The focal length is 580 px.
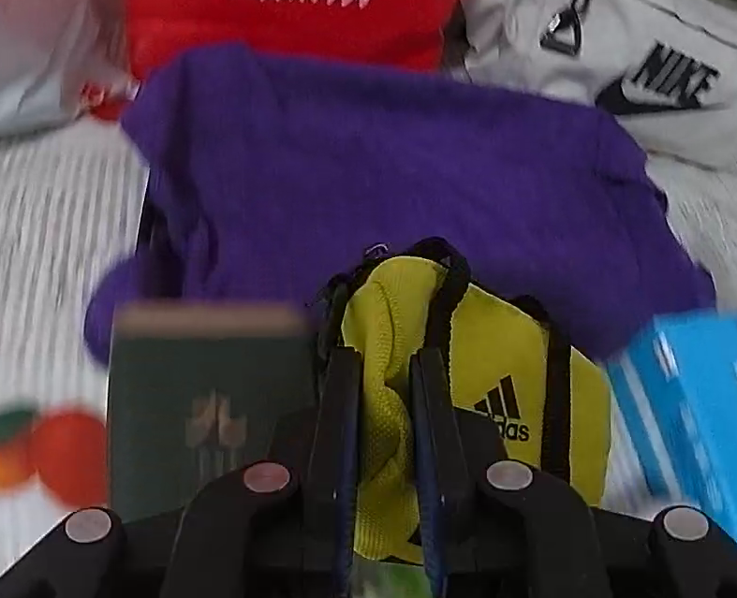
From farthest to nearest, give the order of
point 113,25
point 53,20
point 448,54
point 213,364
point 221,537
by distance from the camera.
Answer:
point 448,54 → point 113,25 → point 53,20 → point 213,364 → point 221,537

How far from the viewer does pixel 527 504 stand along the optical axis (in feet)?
0.232

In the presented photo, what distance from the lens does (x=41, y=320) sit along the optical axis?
0.257 meters

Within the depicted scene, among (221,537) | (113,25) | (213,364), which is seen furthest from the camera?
(113,25)

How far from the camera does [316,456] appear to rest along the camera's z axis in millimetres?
82

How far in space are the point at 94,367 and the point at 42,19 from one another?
0.655 feet

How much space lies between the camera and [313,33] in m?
0.353

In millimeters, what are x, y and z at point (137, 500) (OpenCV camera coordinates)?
(-75, 68, 171)

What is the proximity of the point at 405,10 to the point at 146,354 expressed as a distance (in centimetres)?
28.2

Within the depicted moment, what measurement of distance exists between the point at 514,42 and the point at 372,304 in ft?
1.155

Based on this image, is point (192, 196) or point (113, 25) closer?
point (192, 196)

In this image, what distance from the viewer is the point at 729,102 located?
425 mm

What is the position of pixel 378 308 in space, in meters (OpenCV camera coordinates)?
(0.002, 0.002, 0.131)

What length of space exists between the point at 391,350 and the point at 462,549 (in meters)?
0.061

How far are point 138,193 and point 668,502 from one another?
0.343 metres

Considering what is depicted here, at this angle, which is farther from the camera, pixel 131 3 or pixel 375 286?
pixel 131 3

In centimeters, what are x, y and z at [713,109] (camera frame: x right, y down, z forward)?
(30.9, -15.9, 42.6)

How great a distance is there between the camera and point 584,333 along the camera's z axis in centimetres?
29.7

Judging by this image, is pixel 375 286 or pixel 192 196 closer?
pixel 375 286

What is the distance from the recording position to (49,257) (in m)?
0.276

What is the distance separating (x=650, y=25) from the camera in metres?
0.378

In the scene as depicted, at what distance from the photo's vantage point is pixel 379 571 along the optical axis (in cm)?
20.5

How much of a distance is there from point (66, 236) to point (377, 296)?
0.231m
